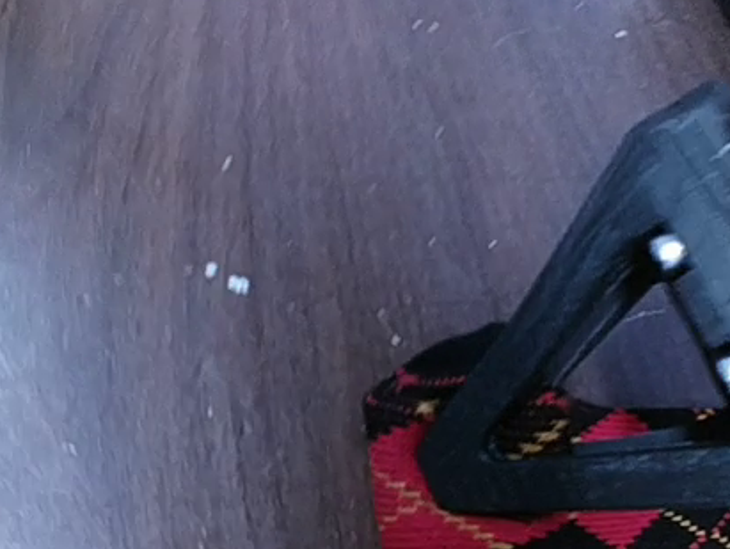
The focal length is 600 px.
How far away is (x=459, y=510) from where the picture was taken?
4.27 inches

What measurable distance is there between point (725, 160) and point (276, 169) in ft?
0.346

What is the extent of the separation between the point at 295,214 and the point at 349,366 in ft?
0.130

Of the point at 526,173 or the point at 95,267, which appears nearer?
the point at 95,267

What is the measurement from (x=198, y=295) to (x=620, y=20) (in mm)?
210

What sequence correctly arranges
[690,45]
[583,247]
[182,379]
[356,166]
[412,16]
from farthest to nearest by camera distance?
1. [690,45]
2. [412,16]
3. [356,166]
4. [182,379]
5. [583,247]

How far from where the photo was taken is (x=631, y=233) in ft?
0.281

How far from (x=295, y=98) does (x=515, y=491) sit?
115 mm

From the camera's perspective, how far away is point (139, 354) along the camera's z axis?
0.122 m

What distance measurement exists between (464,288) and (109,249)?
0.087 meters

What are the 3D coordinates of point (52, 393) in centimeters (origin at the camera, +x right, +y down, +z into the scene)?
(-6.6, 2.3, 11.4)

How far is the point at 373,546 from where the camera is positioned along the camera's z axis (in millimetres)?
119

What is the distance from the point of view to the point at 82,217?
13.1 cm

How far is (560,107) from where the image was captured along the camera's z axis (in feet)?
0.628

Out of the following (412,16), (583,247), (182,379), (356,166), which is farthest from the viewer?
(412,16)

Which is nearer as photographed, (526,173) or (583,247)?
(583,247)

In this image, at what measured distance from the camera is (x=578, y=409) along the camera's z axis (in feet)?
0.459

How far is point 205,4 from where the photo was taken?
0.166 m

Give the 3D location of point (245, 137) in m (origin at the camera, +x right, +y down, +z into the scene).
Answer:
(-0.031, -0.035, 0.151)

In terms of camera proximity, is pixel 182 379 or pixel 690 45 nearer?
pixel 182 379

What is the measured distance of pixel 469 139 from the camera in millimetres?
172

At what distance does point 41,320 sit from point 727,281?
0.425ft

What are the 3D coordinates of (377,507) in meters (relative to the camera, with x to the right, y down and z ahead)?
(0.002, 0.049, 0.120)
